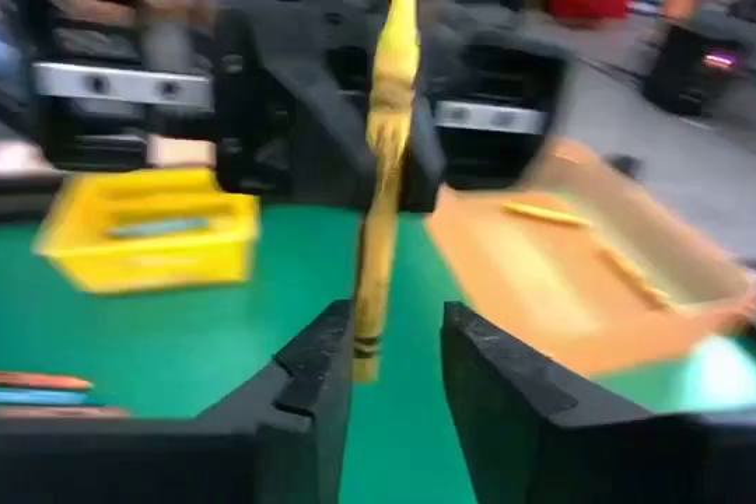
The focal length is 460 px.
How far does the orange tray seen at <543, 286> sit to either side of the jaws? Roughly is fine.
Answer:
Right: 151mm
In the direction the gripper is pointing, how far off is the orange tray seen at <543, 286>? Roughly is fine.
Answer:
274mm
